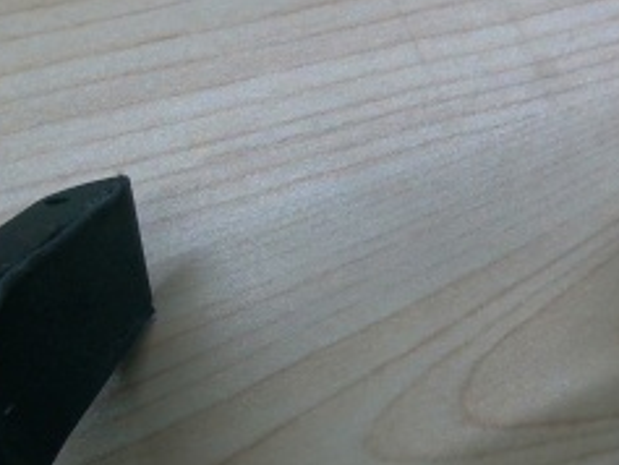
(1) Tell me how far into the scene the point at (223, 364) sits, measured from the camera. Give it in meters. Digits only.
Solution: 0.093
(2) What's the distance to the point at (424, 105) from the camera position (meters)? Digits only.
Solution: 0.106
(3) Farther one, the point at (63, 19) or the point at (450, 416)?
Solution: point at (63, 19)
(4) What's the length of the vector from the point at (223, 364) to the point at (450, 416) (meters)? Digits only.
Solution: 0.037
